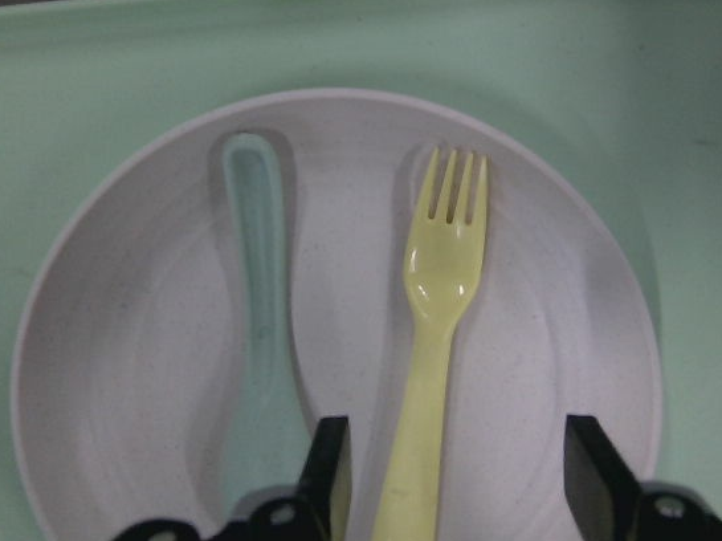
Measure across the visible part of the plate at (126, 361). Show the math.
Physical size ≈ 18.5 cm
Edges: (23, 317), (648, 317)
Size in pixels = 648 - 23 = 625 px
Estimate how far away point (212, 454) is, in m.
0.21
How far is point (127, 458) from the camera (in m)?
0.21
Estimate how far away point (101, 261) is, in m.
0.19
